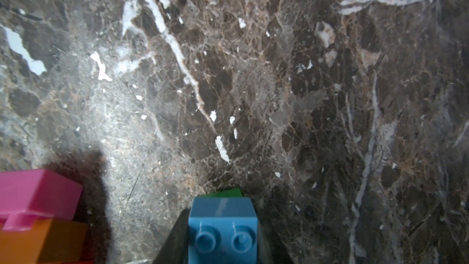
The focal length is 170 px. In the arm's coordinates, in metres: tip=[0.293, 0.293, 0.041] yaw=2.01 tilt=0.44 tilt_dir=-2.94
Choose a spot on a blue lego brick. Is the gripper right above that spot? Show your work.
Blue lego brick: at (223, 222)
Going straight down, the gripper lands at: (220, 217)
Offset right in the image ~ -0.001 m
Offset up in the image ~ 0.008 m (as if seen from straight overhead; perspective puts the point's pixel below the landing spot)
Image right, in the arm's axes = (cos(yaw), sin(yaw)) = (cos(2.01), sin(2.01)) = (-0.425, 0.905)
Image up, in the arm's axes = (-sin(yaw), cos(yaw)) = (-0.905, -0.425)
Move = offset right * image right + offset up * image up = -0.001 * (-0.425, 0.905) + 0.008 * (-0.905, -0.425) = (-0.007, -0.004) m
New position = tip + move = (0.293, 0.293) + (-0.007, -0.004) = (0.286, 0.289) m
Length of the move = sqrt((-0.007)**2 + (-0.004)**2) = 0.008 m
Lined up (within 0.02 m)? 0.008 < 0.02, so yes
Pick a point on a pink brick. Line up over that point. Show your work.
Pink brick: at (17, 197)
Going straight down, the gripper lands at: (220, 217)
Offset right in the image ~ -0.097 m
Offset up in the image ~ 0.016 m
Image right, in the arm's axes = (cos(yaw), sin(yaw)) = (cos(2.01), sin(2.01)) = (-0.425, 0.905)
Image up, in the arm's axes = (-sin(yaw), cos(yaw)) = (-0.905, -0.425)
Move = offset right * image right + offset up * image up = -0.097 * (-0.425, 0.905) + 0.016 * (-0.905, -0.425) = (0.027, -0.095) m
New position = tip + move = (0.293, 0.293) + (0.027, -0.095) = (0.320, 0.198) m
Length of the move = sqrt(0.027**2 + (-0.095)**2) = 0.099 m
Already lined up (within 0.02 m)? 0.099 >= 0.02, so no
